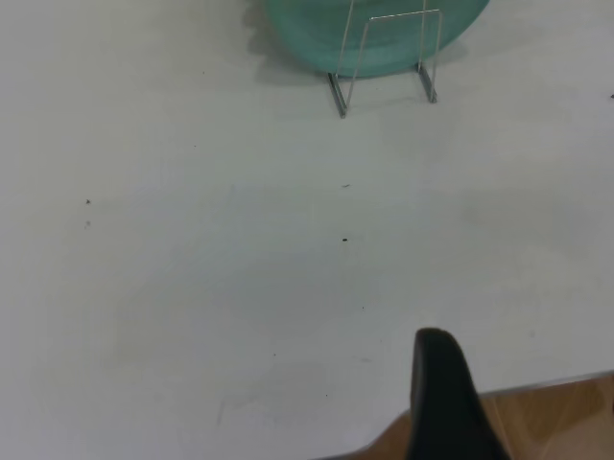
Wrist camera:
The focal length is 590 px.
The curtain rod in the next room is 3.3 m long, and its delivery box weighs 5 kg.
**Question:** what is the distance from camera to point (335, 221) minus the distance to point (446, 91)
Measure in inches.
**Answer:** about -3.2 inches

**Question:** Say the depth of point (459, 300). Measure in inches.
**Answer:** about 17.9 inches

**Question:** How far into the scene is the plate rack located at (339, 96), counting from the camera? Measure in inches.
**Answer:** about 22.0 inches

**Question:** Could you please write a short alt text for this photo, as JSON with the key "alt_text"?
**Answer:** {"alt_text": "A pale tabletop seen from a gripper's camera, with a teal rounded object and a thin wire stand at the top edge."}

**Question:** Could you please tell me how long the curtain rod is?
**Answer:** 3.3 m

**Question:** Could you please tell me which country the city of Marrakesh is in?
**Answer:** Morocco

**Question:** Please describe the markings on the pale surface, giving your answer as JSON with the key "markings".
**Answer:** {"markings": "a few small dark specks and faint scuffs scattered over a mostly plain surface"}

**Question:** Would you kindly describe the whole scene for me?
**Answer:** A pale, slightly marked surface fills most of the view, with a rounded teal object and a thin wire stand at the top. A dark, finger-like shape reaches in from the bottom, and a brown area shows beyond the surface's edge in the lower right.

